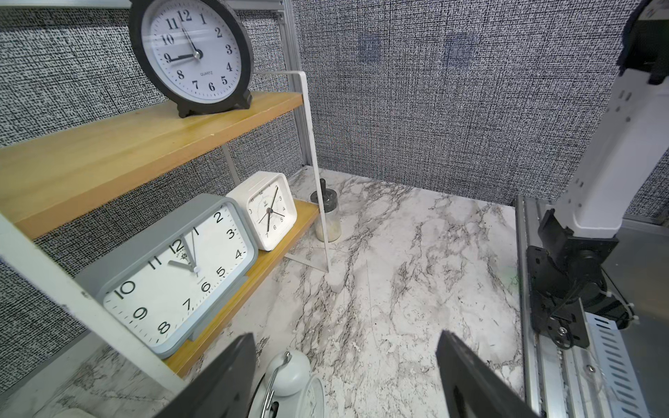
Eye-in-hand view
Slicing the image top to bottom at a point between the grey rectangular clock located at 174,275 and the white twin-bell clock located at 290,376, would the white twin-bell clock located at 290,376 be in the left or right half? Right
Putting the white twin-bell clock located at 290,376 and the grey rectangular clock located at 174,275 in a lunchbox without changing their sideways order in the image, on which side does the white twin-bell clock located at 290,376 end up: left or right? Right
